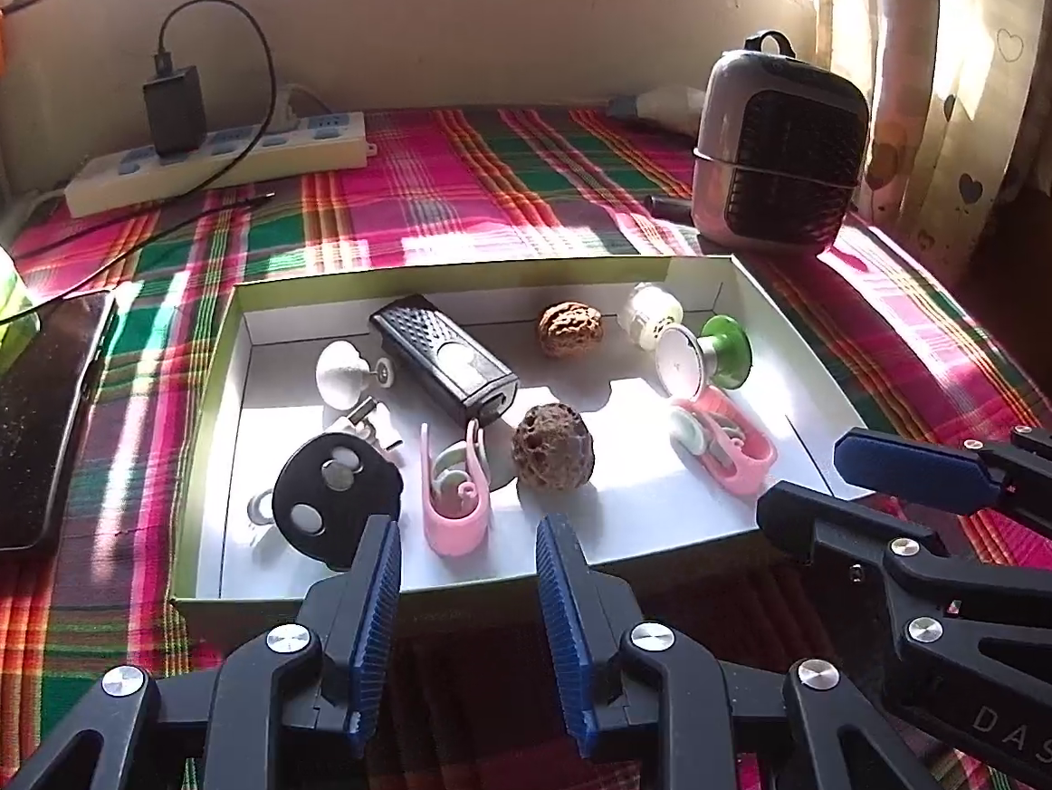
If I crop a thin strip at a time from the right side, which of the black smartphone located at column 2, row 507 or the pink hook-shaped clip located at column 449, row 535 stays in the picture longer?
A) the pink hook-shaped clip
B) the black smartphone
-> B) the black smartphone
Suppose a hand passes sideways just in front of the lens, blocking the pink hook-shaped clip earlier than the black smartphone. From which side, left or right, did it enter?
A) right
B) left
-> A) right
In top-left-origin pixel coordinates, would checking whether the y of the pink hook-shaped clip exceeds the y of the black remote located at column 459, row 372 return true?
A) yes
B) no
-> A) yes
